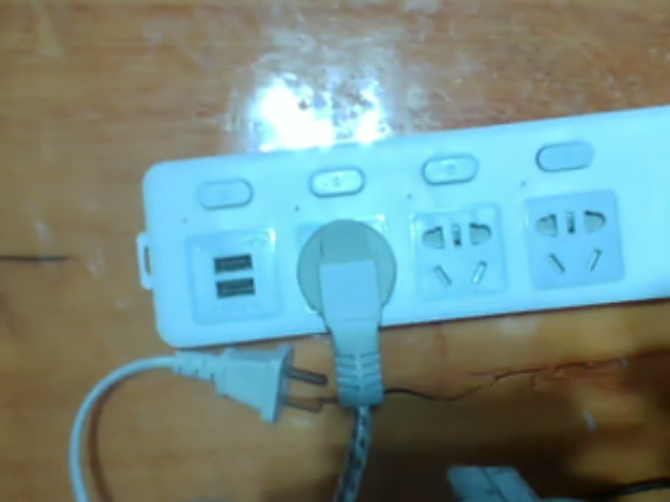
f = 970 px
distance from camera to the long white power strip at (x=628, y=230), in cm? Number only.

36.0

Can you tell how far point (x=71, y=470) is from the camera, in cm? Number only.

35.6

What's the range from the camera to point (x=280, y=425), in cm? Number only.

38.9

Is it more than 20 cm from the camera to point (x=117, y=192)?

yep

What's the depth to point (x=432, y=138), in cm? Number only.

36.1

